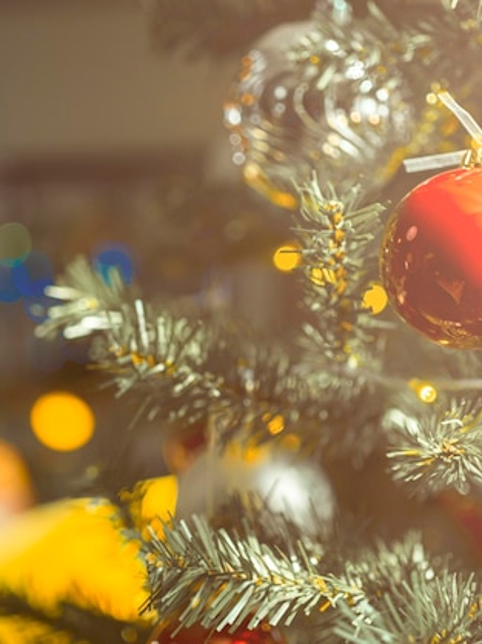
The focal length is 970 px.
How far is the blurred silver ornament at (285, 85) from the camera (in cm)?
62.7
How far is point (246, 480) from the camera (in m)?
0.797
